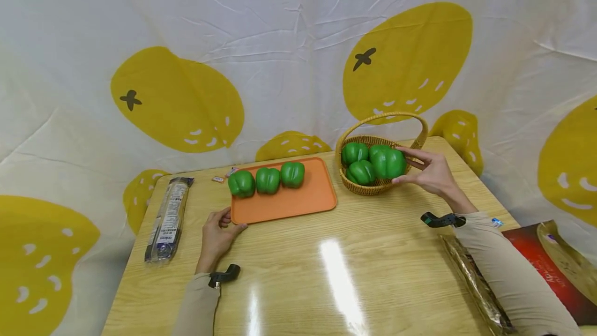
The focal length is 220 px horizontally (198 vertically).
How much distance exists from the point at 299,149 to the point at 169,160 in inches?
16.80

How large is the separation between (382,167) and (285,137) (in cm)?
31.7

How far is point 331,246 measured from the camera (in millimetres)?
547

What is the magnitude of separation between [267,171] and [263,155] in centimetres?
12.4

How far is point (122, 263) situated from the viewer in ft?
1.824

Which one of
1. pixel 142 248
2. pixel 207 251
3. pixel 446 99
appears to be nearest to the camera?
pixel 207 251

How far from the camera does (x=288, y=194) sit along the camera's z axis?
659mm

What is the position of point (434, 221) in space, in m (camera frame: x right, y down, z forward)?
(0.288, 0.125, 0.460)

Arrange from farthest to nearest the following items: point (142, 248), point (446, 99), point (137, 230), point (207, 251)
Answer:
point (446, 99)
point (137, 230)
point (142, 248)
point (207, 251)

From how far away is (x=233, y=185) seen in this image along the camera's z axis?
61.9 cm

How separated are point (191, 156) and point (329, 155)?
0.466 meters

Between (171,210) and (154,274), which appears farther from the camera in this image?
(171,210)

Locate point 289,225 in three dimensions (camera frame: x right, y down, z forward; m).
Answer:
(-0.025, 0.174, 0.593)

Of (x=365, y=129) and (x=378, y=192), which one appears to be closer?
(x=378, y=192)

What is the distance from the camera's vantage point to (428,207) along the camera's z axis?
1.920 ft

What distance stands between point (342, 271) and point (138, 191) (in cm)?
63.8

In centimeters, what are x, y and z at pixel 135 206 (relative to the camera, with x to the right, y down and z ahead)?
(-47.8, 12.5, 63.8)

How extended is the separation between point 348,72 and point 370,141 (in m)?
0.257

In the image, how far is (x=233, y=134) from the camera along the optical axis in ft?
2.155

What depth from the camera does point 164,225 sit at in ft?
1.950

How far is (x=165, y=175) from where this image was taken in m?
0.756

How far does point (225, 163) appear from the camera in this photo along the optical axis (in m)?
0.755

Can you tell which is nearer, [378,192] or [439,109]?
[378,192]
